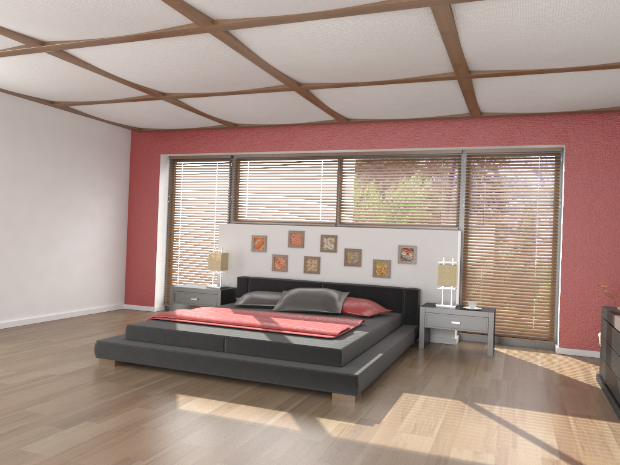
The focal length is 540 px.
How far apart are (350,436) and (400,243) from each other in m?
3.21

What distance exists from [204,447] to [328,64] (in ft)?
8.68

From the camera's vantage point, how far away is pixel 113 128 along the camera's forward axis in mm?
7038

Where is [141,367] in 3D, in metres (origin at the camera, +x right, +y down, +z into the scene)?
(-1.33, 1.06, 4.24)

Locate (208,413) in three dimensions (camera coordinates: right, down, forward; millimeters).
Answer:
(-606, 1084, 3209)

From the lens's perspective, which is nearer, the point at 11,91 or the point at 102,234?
the point at 11,91

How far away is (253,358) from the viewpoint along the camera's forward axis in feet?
12.7

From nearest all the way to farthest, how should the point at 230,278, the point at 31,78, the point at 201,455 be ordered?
the point at 201,455 < the point at 31,78 < the point at 230,278

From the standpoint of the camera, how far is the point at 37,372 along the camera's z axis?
13.0 ft

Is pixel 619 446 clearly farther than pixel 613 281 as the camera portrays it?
No

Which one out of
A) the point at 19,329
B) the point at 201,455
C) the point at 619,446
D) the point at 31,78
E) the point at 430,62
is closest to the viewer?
the point at 201,455

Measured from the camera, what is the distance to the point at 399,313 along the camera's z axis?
221 inches

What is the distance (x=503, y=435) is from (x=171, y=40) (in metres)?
3.23

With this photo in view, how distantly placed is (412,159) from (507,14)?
3180 millimetres

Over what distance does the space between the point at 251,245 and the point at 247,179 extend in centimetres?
92

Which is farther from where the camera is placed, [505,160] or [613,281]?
[505,160]

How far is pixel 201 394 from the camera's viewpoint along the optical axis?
3.59 meters

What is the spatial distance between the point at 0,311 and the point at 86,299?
1194mm

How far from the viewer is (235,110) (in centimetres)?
544

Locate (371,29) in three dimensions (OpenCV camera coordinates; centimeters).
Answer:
(37, -123, 326)

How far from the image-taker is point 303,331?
13.7 ft

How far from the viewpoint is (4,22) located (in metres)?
3.37

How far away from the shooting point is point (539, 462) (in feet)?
8.76
